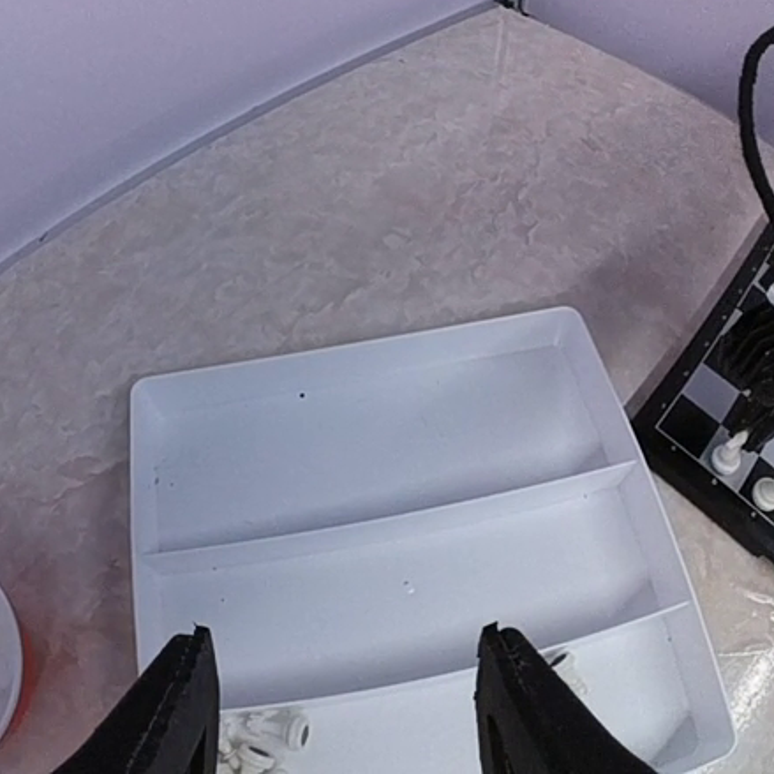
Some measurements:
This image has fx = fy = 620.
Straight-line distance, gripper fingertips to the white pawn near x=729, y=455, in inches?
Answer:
12.4
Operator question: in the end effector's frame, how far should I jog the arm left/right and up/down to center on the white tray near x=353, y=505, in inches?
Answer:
right 0.3, down 5.2
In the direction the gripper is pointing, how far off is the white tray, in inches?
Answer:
7.8
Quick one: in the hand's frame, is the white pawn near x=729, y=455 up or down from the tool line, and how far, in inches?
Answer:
down 4.1
